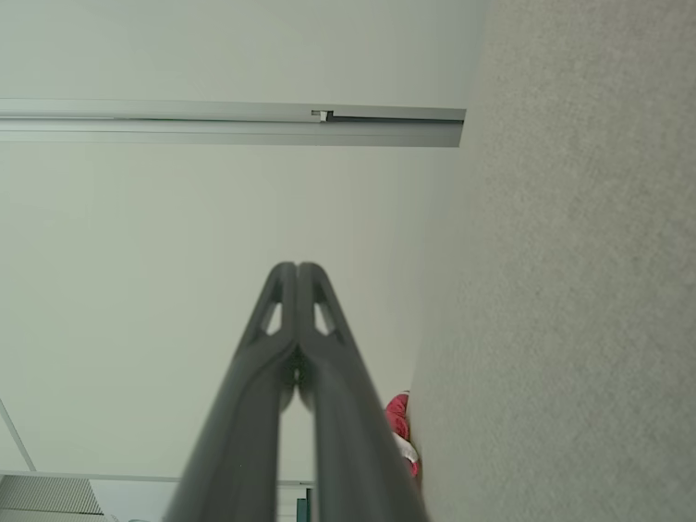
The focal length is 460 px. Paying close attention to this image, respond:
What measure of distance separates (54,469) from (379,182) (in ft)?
4.11

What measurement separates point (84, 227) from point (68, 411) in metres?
0.58

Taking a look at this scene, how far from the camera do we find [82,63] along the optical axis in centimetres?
63.6

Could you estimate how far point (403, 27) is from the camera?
64.5 cm

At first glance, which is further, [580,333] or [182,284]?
[182,284]

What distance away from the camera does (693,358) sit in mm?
173

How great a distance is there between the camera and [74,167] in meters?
0.73

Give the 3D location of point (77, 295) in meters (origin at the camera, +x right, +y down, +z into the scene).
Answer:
(-0.559, 0.071, 0.885)

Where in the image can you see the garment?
[398, 409]

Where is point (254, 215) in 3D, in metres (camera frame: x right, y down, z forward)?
(-0.169, -0.083, 0.805)

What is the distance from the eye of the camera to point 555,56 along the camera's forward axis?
0.26 m

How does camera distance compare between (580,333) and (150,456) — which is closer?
(580,333)

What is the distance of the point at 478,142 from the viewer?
382 mm

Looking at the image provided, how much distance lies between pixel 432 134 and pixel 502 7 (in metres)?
0.41

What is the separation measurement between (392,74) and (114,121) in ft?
1.47

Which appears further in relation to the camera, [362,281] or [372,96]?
[362,281]

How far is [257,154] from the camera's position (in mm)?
740

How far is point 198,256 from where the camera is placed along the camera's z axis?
848 mm
